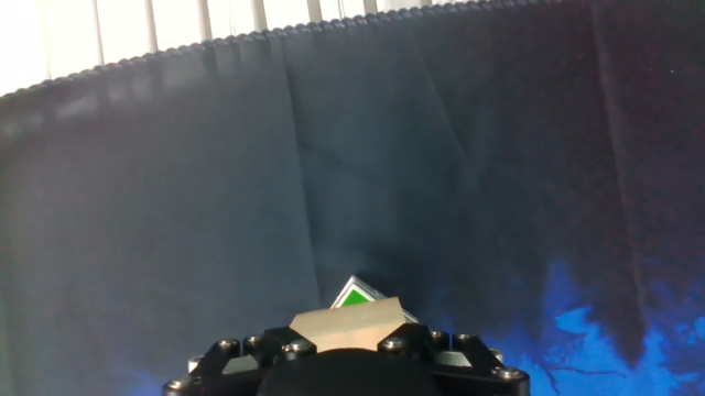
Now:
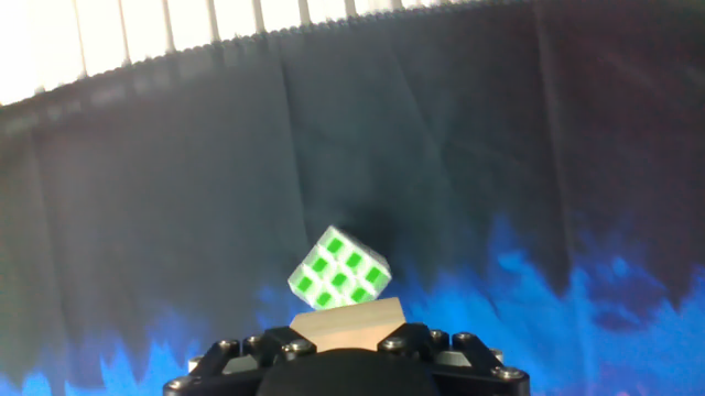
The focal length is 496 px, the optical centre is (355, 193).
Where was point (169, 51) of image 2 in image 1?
[150, 52]
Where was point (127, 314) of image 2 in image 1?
[88, 374]
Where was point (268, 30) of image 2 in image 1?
[270, 28]
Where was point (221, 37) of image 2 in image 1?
[214, 37]
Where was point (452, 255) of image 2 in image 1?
[493, 308]
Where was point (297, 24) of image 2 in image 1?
[306, 22]
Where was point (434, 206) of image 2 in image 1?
[471, 245]
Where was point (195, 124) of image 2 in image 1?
[179, 142]
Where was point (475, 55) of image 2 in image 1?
[521, 62]
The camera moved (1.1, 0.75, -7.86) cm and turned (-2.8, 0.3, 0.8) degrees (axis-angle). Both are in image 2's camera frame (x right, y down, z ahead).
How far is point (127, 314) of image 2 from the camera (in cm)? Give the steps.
Same point in image 1: (88, 374)
Lens distortion: small
Without the rotation = (88, 374) rotated by (2.8, -0.3, -0.8) degrees = (91, 351)
Disparity in y = 351 - 314 = 37 px
Pixels from centre = 351 - 193 = 158 px
Depth = (focal length * move down - pixels from centre * move ahead) / disparity = (496 * 0.75 - 158 * (-7.86)) / 37 = (372 - (-1241.88)) / 37 = 1613.88 / 37 = 43.6 cm
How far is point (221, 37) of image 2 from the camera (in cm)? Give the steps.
Same point in image 1: (214, 37)
Lens distortion: small
Without the rotation = (214, 37) rotated by (2.8, -0.3, -0.8) degrees = (206, 12)
Disparity in y = 12 - 37 = -25 px
Pixels from centre = 12 - 193 = -181 px
Depth = (focal length * move down - pixels from centre * move ahead) / disparity = (496 * 0.75 - (-181) * (-7.86)) / (-25) = (372 - 1422.66) / (-25) = -1050.66 / (-25) = 42.0 cm
